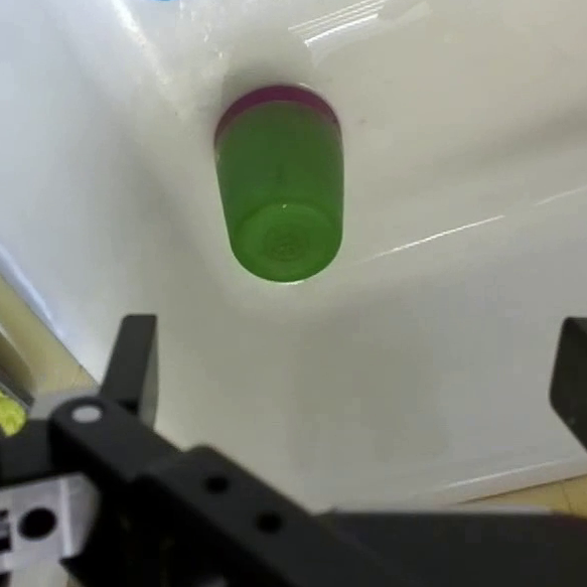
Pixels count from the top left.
the green cup located at 276,128 end-to-end length: 0.11 meters
grip width for the green cup located at 276,128: 0.07 meters
the green cup located at 276,128 depth (from camera): 0.39 meters
